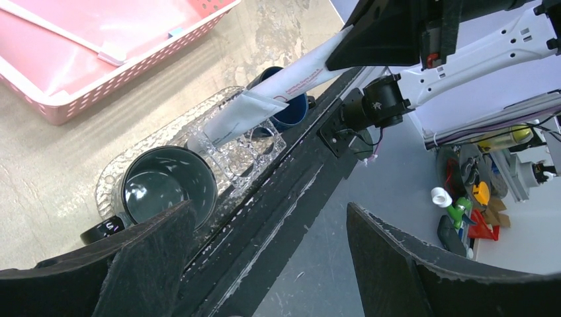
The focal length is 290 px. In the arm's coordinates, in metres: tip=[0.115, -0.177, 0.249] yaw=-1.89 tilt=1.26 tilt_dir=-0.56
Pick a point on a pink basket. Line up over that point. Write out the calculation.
Pink basket: at (55, 72)
Going straight down, the gripper lands at: (151, 235)
Offset right in the image ~ -0.125 m
Offset up in the image ~ 0.166 m
Image right, in the arm's axes = (cos(yaw), sin(yaw)) = (cos(-1.89), sin(-1.89)) = (-0.314, -0.949)
Image up, in the arm's axes = (-sin(yaw), cos(yaw)) = (0.949, -0.314)
Move = offset right * image right + offset up * image up = -0.125 * (-0.314, -0.949) + 0.166 * (0.949, -0.314) = (0.197, 0.067) m
New position = tip + move = (0.115, -0.177) + (0.197, 0.067) = (0.312, -0.110) m
Length of the move = sqrt(0.197**2 + 0.067**2) = 0.208 m
Lined up before moving (within 0.02 m)? 0.208 >= 0.02, so no
